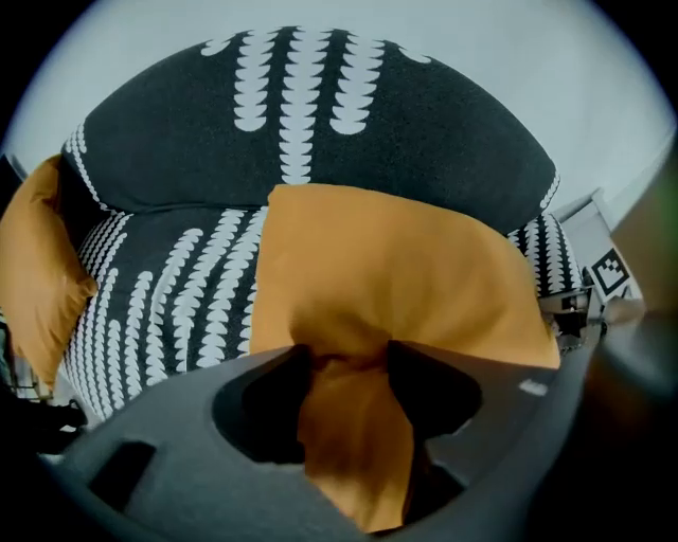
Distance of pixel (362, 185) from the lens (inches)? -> Approx. 9.7 inches.
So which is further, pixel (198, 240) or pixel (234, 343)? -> Pixel (198, 240).
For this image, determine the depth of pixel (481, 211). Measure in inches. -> Approx. 10.5 inches.
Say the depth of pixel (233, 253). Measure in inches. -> Approx. 9.2 inches.
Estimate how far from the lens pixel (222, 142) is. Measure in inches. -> Approx. 6.7 inches.
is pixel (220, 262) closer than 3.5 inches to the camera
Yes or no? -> No.
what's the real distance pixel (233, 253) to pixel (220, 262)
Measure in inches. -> Approx. 1.0 inches.
